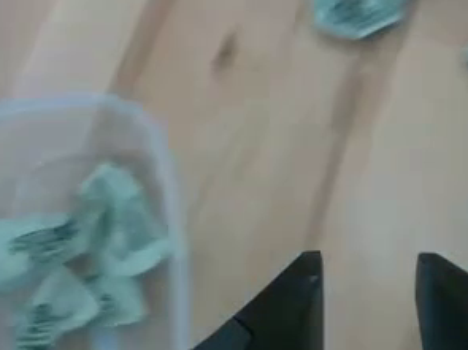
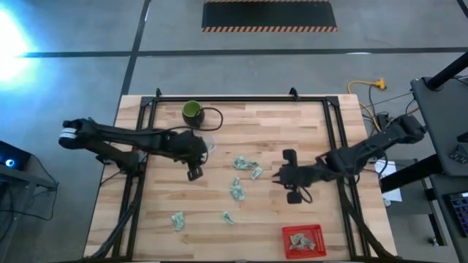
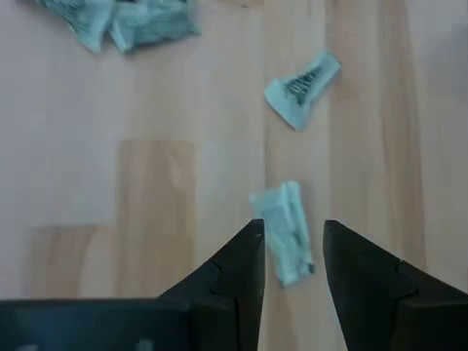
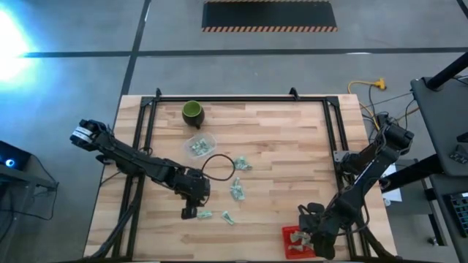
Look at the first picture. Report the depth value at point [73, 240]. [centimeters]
23.9
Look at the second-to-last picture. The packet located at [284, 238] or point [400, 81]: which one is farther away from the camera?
point [400, 81]
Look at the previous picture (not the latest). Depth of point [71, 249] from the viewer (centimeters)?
17.7
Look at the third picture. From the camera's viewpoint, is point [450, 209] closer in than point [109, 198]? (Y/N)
N.
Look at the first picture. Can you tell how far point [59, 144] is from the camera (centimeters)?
26.6
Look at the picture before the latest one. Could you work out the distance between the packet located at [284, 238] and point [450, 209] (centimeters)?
14.0
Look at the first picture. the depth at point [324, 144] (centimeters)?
25.2
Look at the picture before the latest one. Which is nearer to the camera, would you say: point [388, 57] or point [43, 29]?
point [43, 29]
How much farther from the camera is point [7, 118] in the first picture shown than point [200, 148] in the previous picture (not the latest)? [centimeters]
7.7
